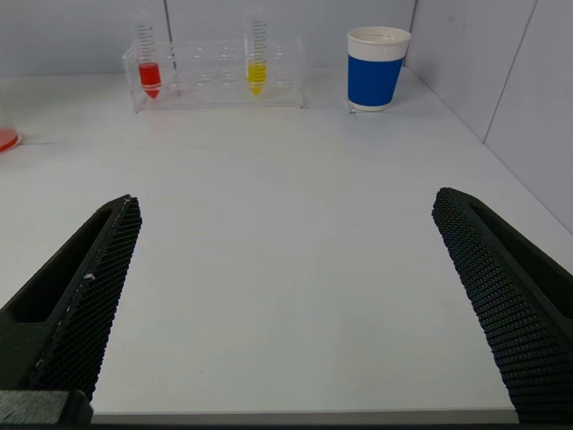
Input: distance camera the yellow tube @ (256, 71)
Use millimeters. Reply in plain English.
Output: The depth of the yellow tube @ (256, 71) is 520 mm.
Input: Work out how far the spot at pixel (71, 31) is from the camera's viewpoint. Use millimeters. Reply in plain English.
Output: Looking through the camera, the spot at pixel (71, 31) is about 616 mm away.
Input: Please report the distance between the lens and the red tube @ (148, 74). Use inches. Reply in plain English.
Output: The z-distance from the camera to the red tube @ (148, 74) is 20.3 in.
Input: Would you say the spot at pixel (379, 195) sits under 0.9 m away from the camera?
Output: Yes
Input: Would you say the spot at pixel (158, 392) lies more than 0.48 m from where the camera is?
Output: No
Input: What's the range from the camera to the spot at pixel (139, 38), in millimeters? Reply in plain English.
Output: The spot at pixel (139, 38) is at a depth of 490 mm.
